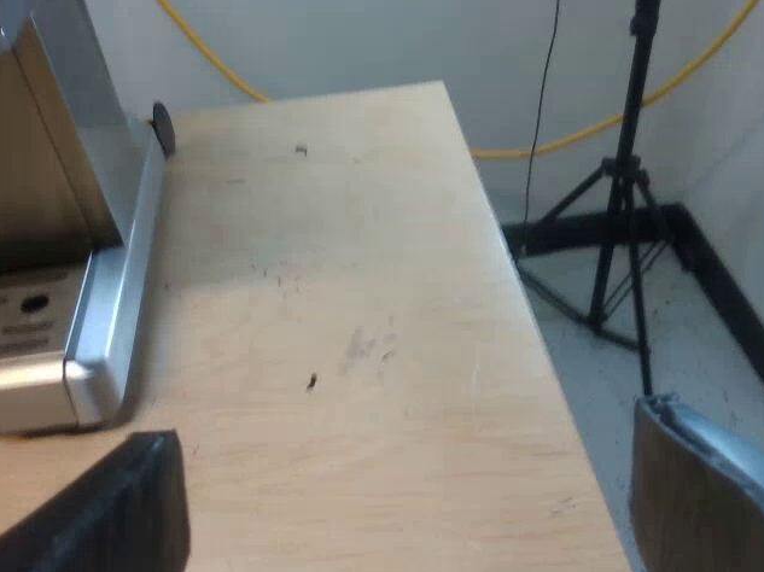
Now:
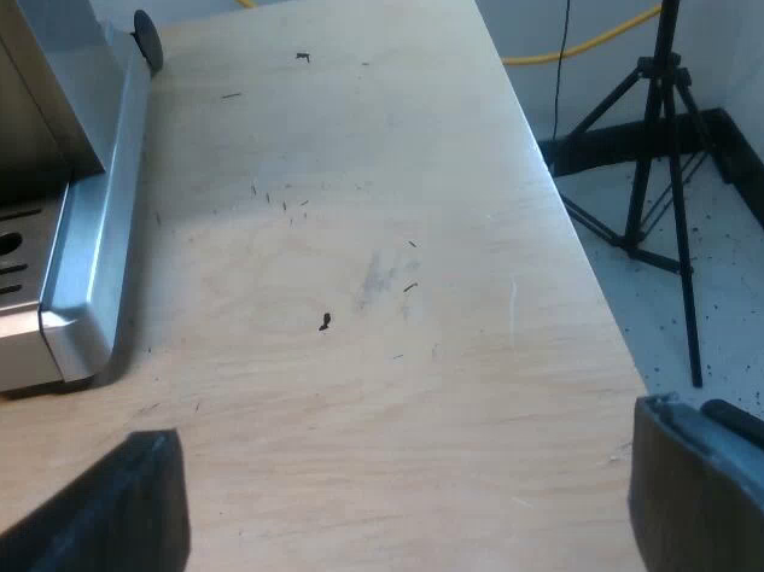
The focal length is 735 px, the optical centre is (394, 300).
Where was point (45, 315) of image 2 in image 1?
[68, 365]
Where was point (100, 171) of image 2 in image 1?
[120, 243]
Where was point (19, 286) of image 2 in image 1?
[47, 340]
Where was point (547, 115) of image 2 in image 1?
[519, 202]
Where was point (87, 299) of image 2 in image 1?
[105, 353]
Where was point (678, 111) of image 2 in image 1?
[638, 206]
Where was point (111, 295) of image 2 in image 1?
[125, 351]
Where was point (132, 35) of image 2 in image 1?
[150, 123]
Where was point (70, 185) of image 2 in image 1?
[93, 254]
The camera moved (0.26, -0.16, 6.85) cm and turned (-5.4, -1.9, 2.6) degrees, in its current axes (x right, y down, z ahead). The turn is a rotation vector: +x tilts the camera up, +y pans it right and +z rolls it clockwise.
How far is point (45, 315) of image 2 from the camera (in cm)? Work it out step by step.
In image 1: (68, 365)
Lens distortion: small
Without the rotation = (68, 365) rotated by (5.4, 1.9, -2.6) degrees = (100, 309)
Parallax in x = 100 - 45 = 55 px
Pixels from centre = 100 - 394 = -294 px
Depth = (focal length * move right - pixels from centre * move ahead) / parallax = (735 * 0.26 - (-294) * 6.85) / 55 = (191.1 - (-2013.9)) / 55 = 2205 / 55 = 40.1 cm
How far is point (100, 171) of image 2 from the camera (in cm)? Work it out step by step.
In image 1: (120, 243)
Lens distortion: small
Without the rotation = (120, 243) rotated by (5.4, 1.9, -2.6) degrees = (141, 186)
Parallax in x = 141 - 100 = 41 px
Pixels from centre = 141 - 394 = -253 px
Depth = (focal length * move right - pixels from centre * move ahead) / parallax = (735 * 0.26 - (-253) * 6.85) / 41 = (191.1 - (-1733.05)) / 41 = 1924.15 / 41 = 46.9 cm
